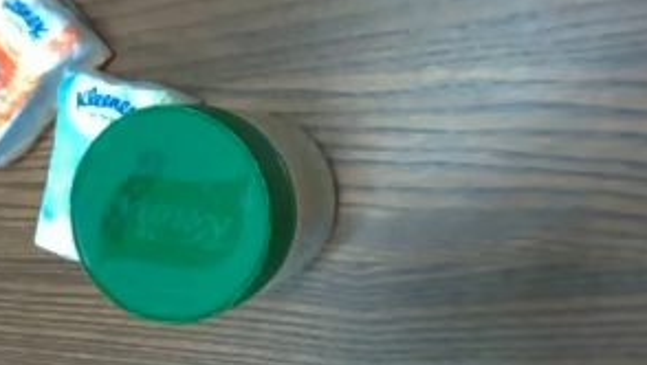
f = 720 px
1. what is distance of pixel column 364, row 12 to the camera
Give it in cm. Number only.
27.5
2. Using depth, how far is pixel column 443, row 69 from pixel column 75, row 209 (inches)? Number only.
5.5
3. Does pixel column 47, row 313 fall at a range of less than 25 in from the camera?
yep
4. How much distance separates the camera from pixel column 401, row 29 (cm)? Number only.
27.2
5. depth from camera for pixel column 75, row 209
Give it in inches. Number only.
8.4
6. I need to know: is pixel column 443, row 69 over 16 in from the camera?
nope
